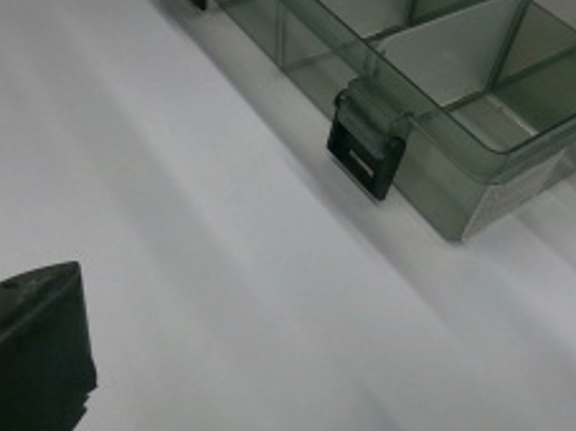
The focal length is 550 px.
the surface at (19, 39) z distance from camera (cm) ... 21.9
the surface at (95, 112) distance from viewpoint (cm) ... 19.6
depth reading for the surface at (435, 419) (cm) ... 13.4
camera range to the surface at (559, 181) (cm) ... 18.5
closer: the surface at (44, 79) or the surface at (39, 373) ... surface at (39, 373)
